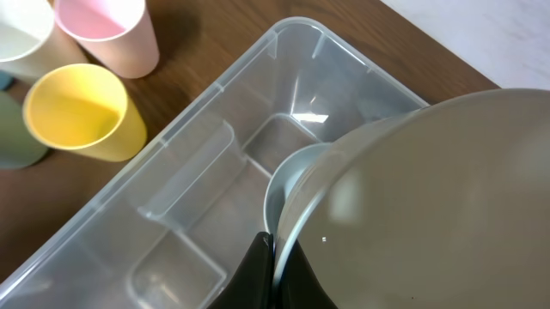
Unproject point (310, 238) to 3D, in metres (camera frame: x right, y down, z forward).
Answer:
(0.016, 0.036, 0.117)

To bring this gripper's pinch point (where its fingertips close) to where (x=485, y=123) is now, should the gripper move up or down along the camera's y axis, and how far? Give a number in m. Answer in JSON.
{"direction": "up", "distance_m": 0.047}

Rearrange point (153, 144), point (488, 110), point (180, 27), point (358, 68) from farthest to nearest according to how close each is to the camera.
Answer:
point (180, 27)
point (358, 68)
point (153, 144)
point (488, 110)

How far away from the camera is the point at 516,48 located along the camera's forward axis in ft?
1.032

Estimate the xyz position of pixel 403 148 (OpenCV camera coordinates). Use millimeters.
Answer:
(54, -2, 115)

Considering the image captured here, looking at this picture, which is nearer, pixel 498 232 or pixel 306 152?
pixel 498 232

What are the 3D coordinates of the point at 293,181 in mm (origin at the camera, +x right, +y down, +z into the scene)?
(19, 25, 247)

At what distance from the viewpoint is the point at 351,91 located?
222 millimetres

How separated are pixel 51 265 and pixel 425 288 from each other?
19.9 centimetres

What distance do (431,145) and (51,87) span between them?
28.2 centimetres

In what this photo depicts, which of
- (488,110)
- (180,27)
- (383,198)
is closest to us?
(488,110)

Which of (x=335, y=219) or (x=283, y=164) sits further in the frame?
(x=283, y=164)

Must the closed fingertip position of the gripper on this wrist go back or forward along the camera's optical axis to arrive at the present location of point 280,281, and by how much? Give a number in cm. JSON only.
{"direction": "back", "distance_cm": 2.7}

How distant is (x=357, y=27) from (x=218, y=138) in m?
0.272

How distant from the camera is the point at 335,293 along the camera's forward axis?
0.122 metres

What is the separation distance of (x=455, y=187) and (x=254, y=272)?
109 millimetres

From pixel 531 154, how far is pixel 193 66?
1.042 ft

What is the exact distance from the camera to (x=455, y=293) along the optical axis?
0.138m

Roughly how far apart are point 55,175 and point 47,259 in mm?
178

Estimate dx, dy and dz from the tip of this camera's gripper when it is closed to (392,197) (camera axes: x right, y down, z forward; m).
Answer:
(0.055, -0.014, 0.033)

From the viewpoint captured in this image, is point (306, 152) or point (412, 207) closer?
point (412, 207)

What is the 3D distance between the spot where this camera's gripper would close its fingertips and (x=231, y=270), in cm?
20.2

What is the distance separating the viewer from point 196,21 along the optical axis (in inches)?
13.91

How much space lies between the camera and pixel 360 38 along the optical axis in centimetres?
36.8

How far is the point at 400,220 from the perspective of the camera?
0.132m

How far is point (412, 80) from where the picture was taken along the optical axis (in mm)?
358

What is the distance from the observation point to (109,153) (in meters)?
0.248
